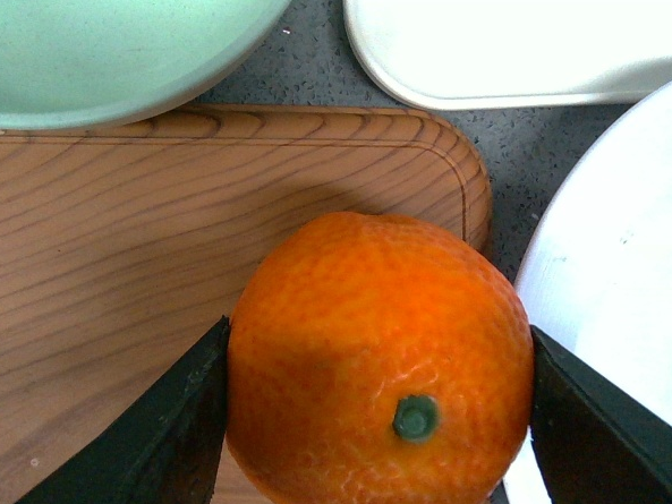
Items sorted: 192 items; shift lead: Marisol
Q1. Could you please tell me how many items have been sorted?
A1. 192 items

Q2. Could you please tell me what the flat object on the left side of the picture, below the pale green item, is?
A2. It is a brown board or tray with a wood-grain pattern.

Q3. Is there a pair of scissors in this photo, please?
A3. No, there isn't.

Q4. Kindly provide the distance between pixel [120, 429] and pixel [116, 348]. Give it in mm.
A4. 78

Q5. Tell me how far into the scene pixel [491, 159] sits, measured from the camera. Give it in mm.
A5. 167

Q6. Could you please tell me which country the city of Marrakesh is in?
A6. Morocco

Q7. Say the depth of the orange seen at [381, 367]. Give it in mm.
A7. 77

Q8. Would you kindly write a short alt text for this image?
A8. A round orange fruit is held between two dark gripper fingers above a wood-grain surface, with pale dishes nearby.

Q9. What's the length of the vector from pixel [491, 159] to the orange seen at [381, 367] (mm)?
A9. 117

